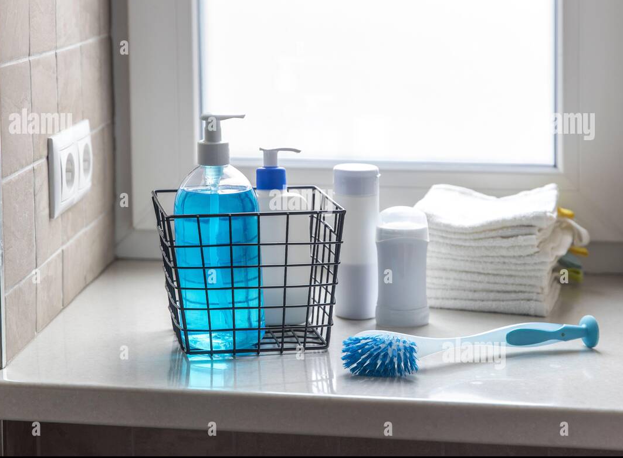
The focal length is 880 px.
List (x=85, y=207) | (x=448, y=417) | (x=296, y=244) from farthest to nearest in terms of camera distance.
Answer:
(x=85, y=207) > (x=296, y=244) > (x=448, y=417)

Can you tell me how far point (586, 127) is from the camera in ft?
4.24

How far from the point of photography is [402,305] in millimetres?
1089

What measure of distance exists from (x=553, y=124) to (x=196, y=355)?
651 millimetres

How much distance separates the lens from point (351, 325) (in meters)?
1.11

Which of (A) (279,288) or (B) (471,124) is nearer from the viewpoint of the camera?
(A) (279,288)

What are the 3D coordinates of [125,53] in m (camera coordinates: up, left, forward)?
(0.27, 0.29, 1.35)

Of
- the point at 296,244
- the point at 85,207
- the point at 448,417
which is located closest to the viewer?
the point at 448,417

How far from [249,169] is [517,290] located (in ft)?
1.49

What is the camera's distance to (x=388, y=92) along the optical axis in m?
1.34

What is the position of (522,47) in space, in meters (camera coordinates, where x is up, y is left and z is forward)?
(0.27, -0.31, 1.32)

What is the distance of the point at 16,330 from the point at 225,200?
0.28 meters

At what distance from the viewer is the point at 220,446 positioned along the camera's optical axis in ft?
4.01

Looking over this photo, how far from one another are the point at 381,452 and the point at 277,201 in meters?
0.40

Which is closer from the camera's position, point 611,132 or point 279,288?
point 279,288

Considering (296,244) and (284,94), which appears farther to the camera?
(284,94)

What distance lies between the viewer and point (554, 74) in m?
1.31

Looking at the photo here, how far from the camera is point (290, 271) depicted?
3.43 feet

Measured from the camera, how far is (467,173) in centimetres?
133

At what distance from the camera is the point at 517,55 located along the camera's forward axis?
132cm

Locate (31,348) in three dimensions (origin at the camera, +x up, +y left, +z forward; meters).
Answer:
(-0.14, 0.33, 1.03)

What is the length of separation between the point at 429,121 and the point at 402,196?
12 cm

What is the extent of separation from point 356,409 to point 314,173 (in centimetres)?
53
